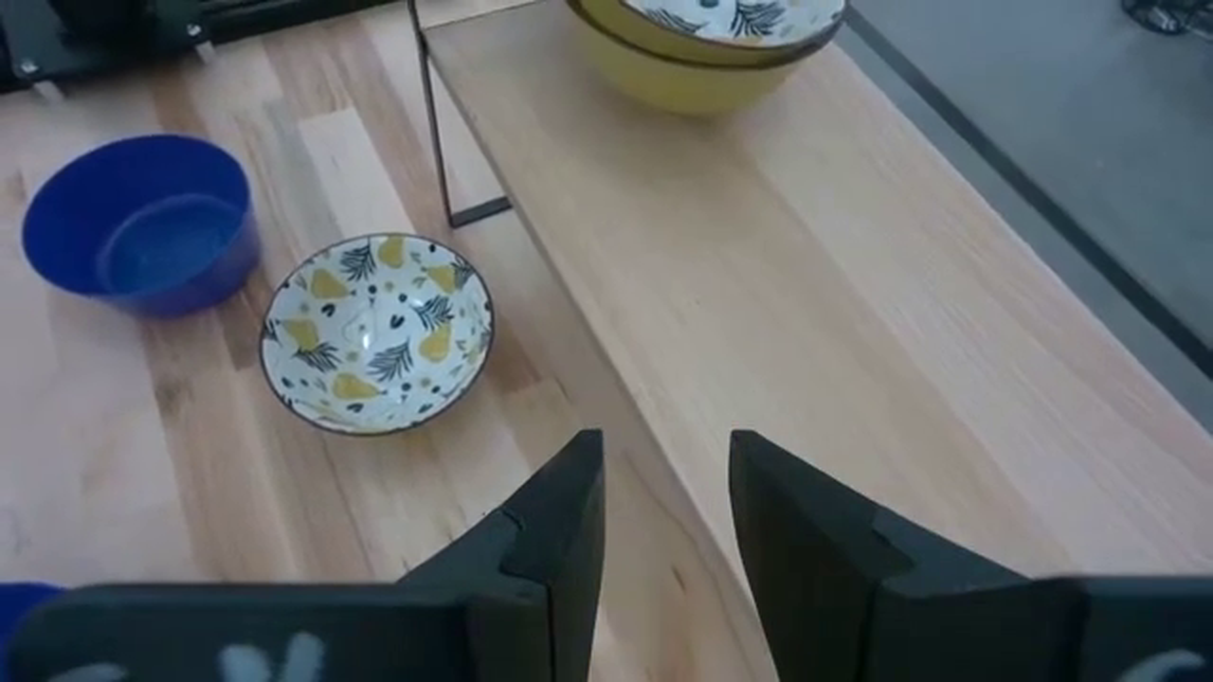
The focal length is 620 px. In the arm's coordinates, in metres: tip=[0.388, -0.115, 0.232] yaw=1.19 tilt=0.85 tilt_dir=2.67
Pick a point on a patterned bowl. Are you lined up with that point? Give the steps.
Patterned bowl: at (376, 328)
Spot straight below the gripper: (610, 545)
Offset right in the image ≈ -0.128 m
Offset up in the image ≈ 0.145 m
Image right, in the arm's axes = (cos(yaw), sin(yaw)) = (cos(1.19), sin(1.19)) = (0.372, 0.928)
Image up, in the arm's axes = (-sin(yaw), cos(yaw)) = (-0.928, 0.372)
Move = offset right × image right + offset up × image up = -0.128 × (0.372, 0.928) + 0.145 × (-0.928, 0.372) = (-0.182, -0.065) m
Target = tip + move = (0.388, -0.115) + (-0.182, -0.065) = (0.206, -0.180) m
Distance to move = √((-0.182)² + (-0.065)²) = 0.193 m
Lined up (within 0.02 m)? 0.193 ≥ 0.02, so no
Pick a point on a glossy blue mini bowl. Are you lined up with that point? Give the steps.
Glossy blue mini bowl: at (141, 243)
Spot straight below the gripper: (610, 545)
Offset right in the image ≈ -0.290 m
Offset up in the image ≈ 0.204 m
Image right, in the arm's axes = (cos(yaw), sin(yaw)) = (cos(1.19), sin(1.19)) = (0.372, 0.928)
Image up, in the arm's axes = (-sin(yaw), cos(yaw)) = (-0.928, 0.372)
Move = offset right × image right + offset up × image up = -0.290 × (0.372, 0.928) + 0.204 × (-0.928, 0.372) = (-0.297, -0.193) m
Target = tip + move = (0.388, -0.115) + (-0.297, -0.193) = (0.091, -0.308) m
Distance to move = √((-0.297)² + (-0.193)²) = 0.354 m
Lined up (within 0.02 m)? 0.354 ≥ 0.02, so no
